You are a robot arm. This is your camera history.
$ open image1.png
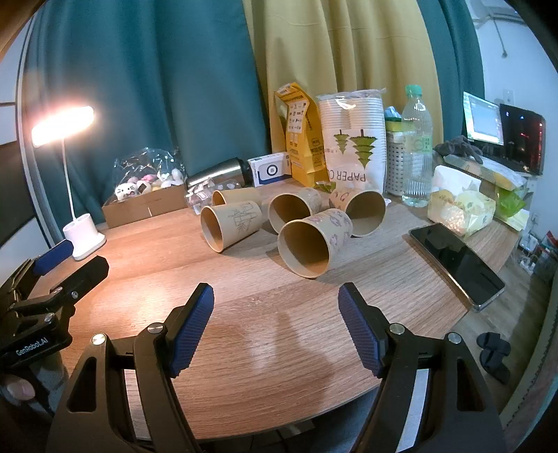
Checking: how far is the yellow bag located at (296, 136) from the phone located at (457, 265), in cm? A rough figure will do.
44 centimeters

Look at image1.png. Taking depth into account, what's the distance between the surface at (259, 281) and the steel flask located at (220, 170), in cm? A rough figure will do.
38 centimeters

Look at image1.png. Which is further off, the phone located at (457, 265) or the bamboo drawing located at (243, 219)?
The bamboo drawing

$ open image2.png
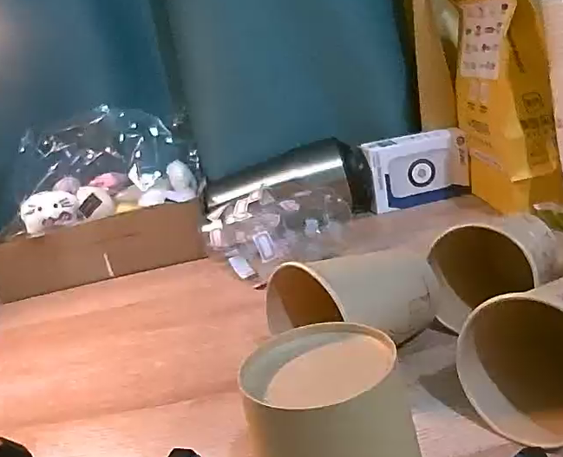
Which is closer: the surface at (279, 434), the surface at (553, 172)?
The surface at (279, 434)

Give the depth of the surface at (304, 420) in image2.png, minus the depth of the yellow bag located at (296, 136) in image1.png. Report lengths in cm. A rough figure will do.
-34 centimeters

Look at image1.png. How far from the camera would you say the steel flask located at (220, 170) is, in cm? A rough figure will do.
54 centimeters

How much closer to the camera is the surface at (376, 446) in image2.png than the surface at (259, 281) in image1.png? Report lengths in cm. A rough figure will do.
11 centimeters

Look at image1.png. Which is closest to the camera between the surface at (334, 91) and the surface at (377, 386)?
The surface at (377, 386)

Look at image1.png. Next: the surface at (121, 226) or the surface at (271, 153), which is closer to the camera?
The surface at (121, 226)

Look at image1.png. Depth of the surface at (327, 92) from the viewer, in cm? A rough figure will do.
56 centimeters

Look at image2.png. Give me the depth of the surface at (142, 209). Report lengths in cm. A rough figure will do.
55 centimeters

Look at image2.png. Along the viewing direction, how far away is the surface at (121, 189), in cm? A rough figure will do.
58 centimeters

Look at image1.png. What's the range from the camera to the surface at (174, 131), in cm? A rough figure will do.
53 centimeters

